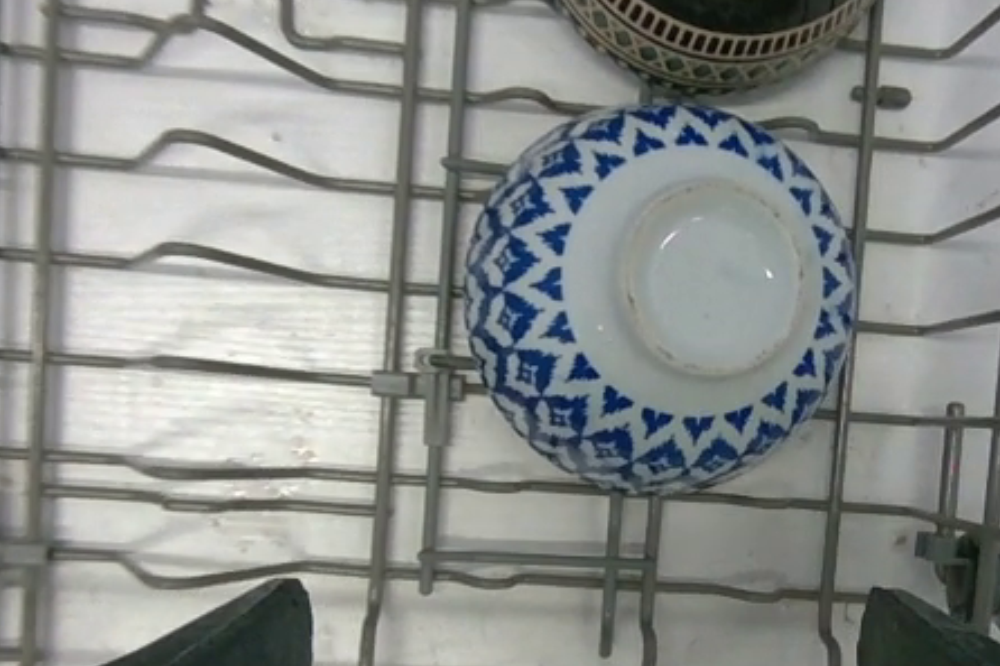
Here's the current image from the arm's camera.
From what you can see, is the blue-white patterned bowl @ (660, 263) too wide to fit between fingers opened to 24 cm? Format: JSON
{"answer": false}

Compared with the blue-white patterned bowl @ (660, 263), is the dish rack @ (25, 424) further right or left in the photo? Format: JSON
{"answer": "left"}

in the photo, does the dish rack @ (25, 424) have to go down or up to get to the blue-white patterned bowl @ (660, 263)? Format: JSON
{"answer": "up"}

